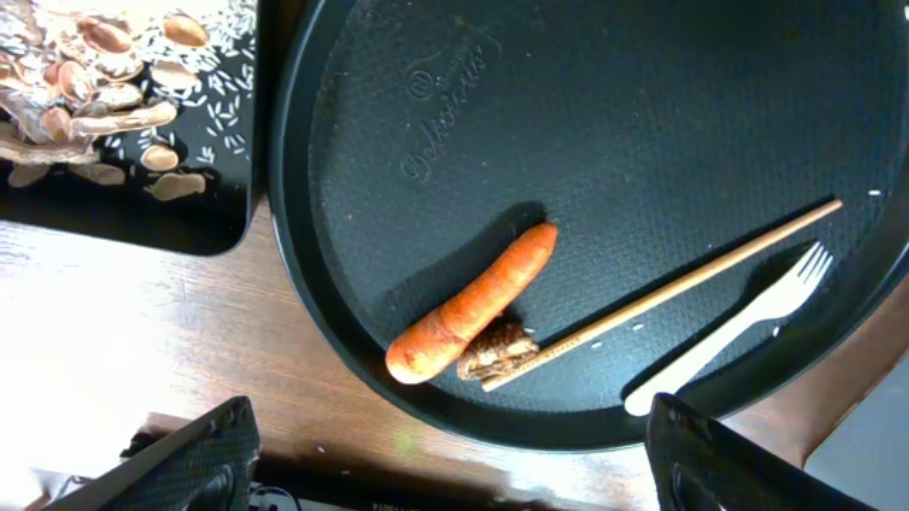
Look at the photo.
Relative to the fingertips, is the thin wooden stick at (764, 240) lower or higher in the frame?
higher
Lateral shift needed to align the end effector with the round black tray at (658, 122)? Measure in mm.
right 108 mm
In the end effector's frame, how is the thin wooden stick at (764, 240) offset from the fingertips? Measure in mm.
right 185 mm, then down 40 mm, then forward 179 mm
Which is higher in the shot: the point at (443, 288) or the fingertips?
the point at (443, 288)
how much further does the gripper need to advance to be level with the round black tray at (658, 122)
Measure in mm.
180 mm
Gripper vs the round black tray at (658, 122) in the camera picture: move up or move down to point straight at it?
up
